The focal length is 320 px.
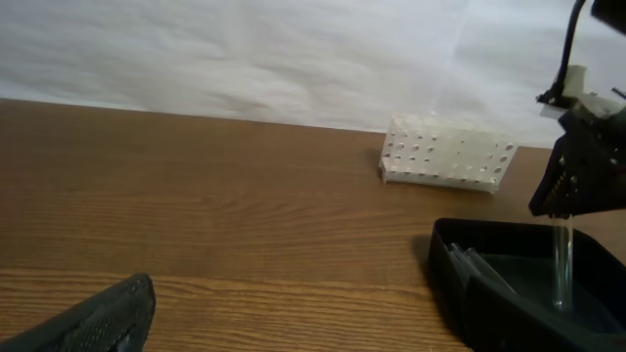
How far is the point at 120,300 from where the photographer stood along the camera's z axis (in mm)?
81

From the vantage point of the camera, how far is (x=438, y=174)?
1.586 feet

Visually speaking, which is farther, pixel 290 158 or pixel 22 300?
pixel 290 158

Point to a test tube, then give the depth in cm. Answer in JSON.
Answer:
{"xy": [562, 256], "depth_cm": 31.3}

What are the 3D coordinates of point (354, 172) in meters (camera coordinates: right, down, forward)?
(0.074, -0.007, 0.497)

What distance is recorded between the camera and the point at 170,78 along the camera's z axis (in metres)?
0.583

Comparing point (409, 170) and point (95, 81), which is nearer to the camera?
point (409, 170)

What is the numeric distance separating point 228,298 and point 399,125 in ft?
1.047

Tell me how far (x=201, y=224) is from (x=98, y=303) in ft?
0.965

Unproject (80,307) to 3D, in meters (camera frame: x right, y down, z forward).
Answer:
(-0.052, 0.030, 0.072)

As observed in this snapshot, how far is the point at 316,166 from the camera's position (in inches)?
19.61

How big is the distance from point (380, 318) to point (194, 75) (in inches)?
20.21

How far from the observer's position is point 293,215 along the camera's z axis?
391 mm

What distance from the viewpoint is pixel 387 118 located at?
631mm

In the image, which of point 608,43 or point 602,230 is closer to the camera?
point 602,230

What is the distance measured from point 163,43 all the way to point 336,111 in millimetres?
335

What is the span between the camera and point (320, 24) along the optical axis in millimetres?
541

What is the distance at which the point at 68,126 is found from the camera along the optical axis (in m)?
0.523
